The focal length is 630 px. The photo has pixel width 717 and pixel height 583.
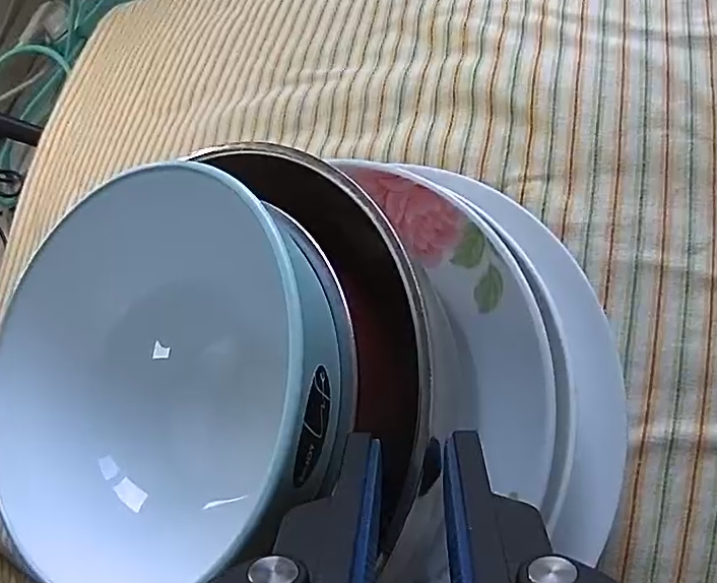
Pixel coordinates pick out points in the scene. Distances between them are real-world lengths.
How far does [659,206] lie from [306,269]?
14.5 cm

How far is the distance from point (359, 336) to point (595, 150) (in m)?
0.14

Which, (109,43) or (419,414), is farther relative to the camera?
(109,43)

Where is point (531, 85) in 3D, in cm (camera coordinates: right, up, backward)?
(7.1, 8.6, -24.6)

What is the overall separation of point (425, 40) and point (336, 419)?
0.23 metres

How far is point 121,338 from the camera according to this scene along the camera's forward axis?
0.16m

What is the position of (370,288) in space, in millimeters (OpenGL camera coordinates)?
(3, 1, -139)

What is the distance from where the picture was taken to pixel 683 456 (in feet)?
0.58

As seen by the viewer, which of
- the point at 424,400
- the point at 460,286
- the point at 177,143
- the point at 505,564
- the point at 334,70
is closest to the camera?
the point at 505,564

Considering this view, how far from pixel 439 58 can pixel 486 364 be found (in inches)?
6.63

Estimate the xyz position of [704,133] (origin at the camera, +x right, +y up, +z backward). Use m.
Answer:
(0.129, 0.060, -0.206)

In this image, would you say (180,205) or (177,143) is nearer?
(180,205)

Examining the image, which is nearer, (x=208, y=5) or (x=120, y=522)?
(x=120, y=522)

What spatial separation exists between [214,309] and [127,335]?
0.103 feet

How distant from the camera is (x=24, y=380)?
0.530ft

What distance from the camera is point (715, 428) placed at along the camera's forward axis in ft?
0.57

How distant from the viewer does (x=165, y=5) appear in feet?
1.45

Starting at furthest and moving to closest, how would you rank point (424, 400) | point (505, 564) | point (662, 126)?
point (662, 126)
point (424, 400)
point (505, 564)

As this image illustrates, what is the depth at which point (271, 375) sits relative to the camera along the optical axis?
0.14 metres

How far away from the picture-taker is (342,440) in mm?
123

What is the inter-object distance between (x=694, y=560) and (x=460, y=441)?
0.370 feet

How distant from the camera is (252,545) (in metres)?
0.11

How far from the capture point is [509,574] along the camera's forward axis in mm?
79
